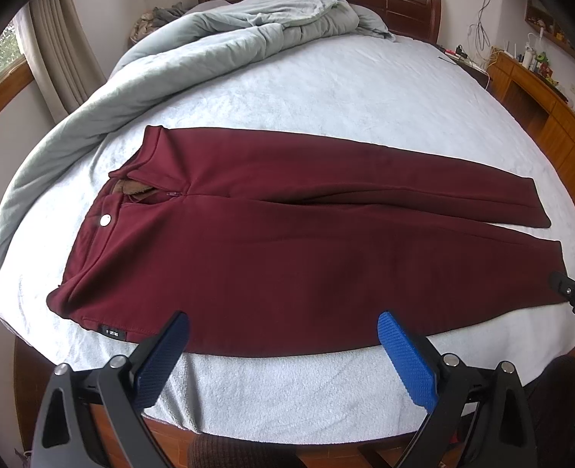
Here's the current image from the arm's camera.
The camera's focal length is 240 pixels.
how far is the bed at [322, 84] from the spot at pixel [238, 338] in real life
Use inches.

25 in

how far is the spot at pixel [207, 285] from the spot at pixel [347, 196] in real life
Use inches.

8 in

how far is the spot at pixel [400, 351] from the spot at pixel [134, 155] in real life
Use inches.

19 in

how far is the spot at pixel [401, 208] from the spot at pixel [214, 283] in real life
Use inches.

10 in

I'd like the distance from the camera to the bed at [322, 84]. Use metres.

0.55 m

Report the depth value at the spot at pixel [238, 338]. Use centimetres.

21 cm

